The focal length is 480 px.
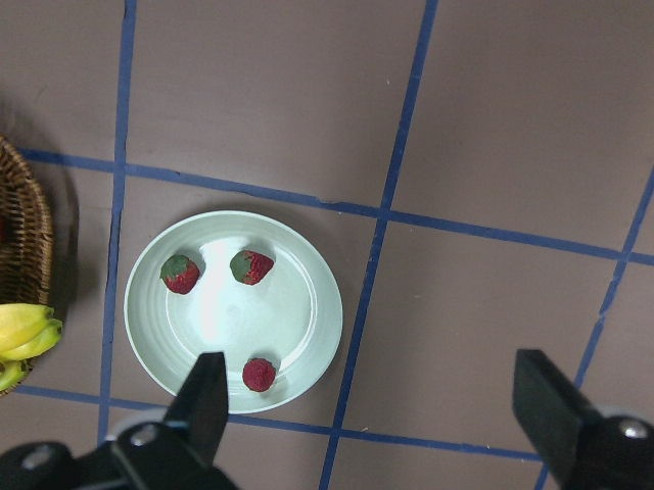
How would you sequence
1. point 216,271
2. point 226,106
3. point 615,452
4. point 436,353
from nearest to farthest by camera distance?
point 615,452 < point 226,106 < point 216,271 < point 436,353

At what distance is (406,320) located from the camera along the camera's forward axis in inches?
18.47

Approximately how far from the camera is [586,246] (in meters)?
0.46

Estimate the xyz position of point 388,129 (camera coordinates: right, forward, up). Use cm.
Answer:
(4.7, 41.7, 10.0)

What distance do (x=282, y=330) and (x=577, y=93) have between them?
1.117 feet

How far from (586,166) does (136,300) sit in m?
0.42

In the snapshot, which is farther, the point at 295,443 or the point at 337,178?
the point at 295,443

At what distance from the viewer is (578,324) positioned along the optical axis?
0.48 metres

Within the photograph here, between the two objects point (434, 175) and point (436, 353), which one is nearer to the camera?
point (434, 175)

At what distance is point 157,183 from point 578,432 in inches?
15.46

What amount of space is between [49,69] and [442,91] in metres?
0.33

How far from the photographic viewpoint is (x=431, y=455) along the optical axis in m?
0.51

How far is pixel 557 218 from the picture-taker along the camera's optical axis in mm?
446

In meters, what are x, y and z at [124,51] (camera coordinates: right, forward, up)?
(-0.174, 0.393, 0.158)

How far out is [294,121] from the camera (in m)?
0.41

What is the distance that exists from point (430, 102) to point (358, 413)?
31.6cm

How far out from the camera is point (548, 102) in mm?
416

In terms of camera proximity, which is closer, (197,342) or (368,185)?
(368,185)

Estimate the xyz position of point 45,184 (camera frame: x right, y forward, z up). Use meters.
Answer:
(-0.255, 0.420, 0.052)

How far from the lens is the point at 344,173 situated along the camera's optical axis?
427mm

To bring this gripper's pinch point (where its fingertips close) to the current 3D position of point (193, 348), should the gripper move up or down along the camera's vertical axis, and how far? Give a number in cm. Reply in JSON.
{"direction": "down", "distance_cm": 6.2}

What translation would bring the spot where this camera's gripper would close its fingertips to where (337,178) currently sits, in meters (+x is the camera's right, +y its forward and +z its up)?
(-0.009, 0.269, 0.097)

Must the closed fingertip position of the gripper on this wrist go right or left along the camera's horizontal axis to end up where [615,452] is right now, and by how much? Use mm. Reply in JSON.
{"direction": "right", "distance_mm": 42}

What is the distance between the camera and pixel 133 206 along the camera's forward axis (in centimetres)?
42.8

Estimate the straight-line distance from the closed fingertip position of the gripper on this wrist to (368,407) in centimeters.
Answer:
36.1

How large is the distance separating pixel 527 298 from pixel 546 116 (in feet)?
0.56

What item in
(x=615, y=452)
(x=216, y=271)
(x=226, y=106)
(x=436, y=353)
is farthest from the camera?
(x=436, y=353)
